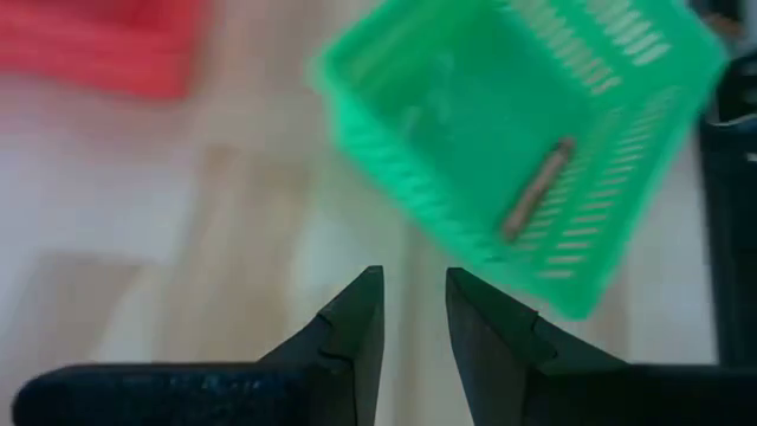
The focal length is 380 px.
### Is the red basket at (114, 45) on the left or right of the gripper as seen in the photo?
Hmm, left.

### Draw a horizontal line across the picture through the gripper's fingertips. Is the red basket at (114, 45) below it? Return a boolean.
False.

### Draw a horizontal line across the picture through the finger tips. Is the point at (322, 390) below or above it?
The point at (322, 390) appears below the finger tips in the picture.

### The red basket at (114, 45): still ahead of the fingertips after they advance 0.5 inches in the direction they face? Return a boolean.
true

